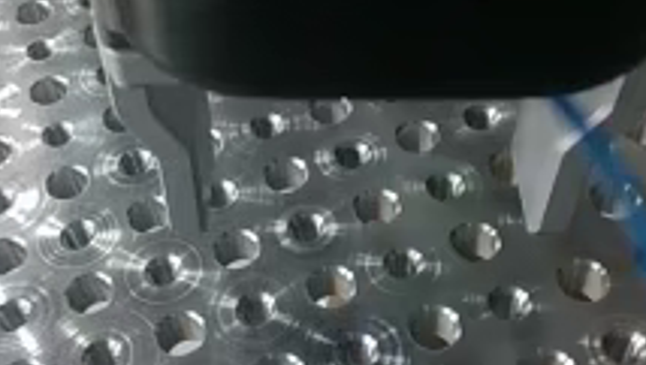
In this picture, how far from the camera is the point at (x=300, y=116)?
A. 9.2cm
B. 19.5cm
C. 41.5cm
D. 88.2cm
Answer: B
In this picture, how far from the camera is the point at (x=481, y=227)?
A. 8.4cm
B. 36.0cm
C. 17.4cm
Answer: C
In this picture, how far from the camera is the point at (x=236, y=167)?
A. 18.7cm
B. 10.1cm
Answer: A
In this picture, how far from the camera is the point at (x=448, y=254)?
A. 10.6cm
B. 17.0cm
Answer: B
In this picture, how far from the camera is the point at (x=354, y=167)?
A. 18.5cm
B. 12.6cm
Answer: A
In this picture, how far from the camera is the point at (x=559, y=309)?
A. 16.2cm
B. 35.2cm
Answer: A
